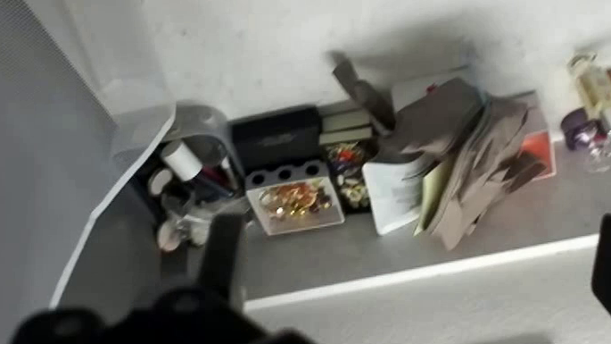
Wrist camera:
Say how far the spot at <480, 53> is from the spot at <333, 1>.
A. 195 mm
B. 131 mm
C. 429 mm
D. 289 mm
A
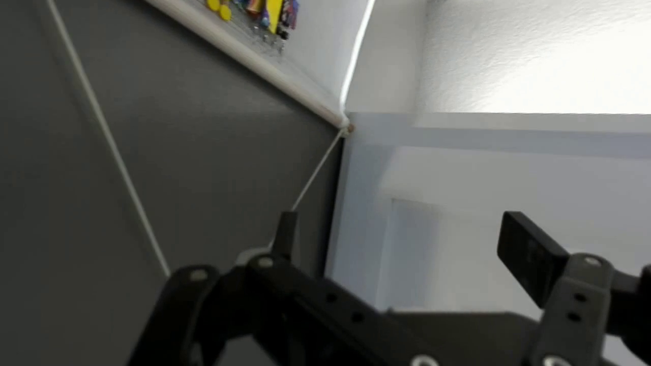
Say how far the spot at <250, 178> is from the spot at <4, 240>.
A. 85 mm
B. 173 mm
B
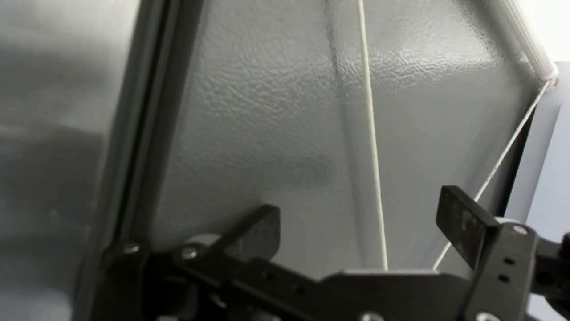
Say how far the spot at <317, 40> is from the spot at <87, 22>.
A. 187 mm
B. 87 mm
B
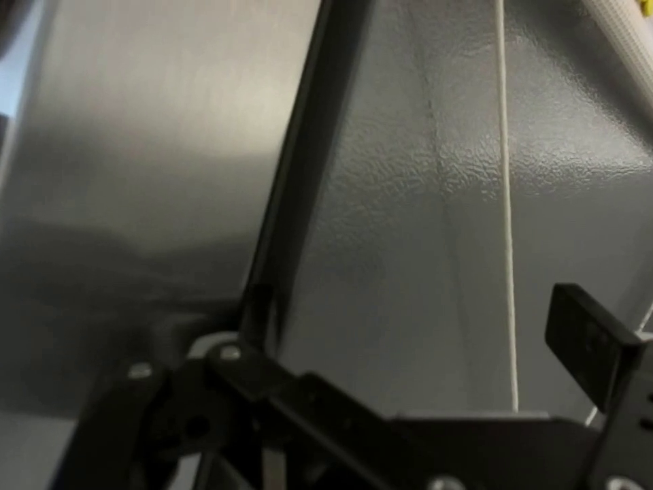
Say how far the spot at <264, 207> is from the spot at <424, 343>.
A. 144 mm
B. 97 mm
B
